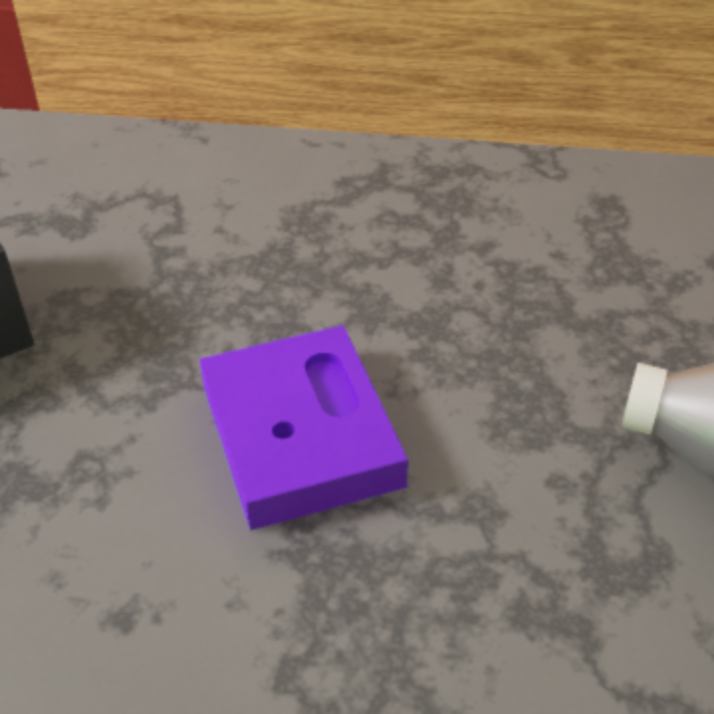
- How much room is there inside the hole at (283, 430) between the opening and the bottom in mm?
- 8 mm.
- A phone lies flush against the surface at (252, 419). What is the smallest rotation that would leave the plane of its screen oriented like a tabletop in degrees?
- 0°.
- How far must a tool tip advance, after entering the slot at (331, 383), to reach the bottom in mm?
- 6 mm.
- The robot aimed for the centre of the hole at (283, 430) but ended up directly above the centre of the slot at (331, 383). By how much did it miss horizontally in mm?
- 35 mm.
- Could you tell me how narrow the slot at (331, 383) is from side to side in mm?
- 18 mm.
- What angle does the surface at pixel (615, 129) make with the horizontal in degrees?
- 90°.
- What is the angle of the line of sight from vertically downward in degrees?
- 45°.
